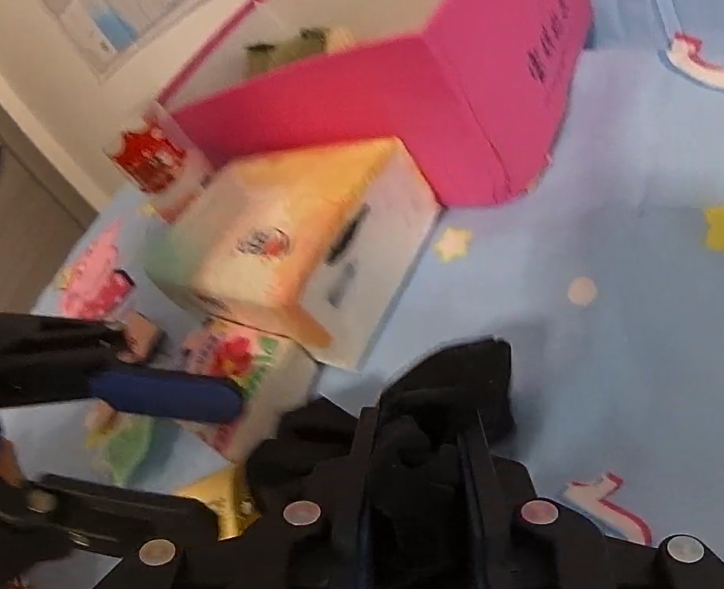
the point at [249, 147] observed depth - 0.26 metres
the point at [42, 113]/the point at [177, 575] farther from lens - The point at [42, 113]
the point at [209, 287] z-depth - 0.20 metres
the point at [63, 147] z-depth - 1.30 metres
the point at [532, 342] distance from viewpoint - 0.16 metres
